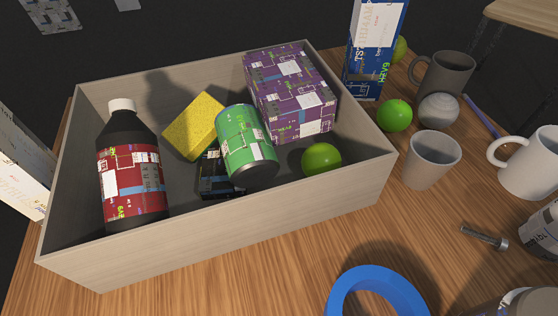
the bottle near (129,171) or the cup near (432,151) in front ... The bottle
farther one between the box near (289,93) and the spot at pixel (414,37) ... The spot at pixel (414,37)
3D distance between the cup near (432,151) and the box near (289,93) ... 24.4 cm
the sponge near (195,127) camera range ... 44.5 cm
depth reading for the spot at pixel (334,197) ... 36.4 cm
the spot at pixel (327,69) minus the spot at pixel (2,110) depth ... 12.8 cm
